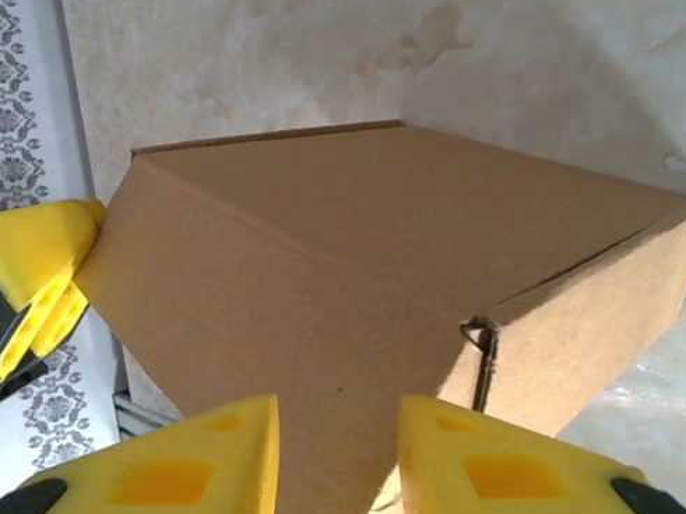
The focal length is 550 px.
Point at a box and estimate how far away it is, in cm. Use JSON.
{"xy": [340, 270], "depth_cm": 12.2}
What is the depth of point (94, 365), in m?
0.703
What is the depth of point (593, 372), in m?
0.161
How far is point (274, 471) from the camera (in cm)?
8.6
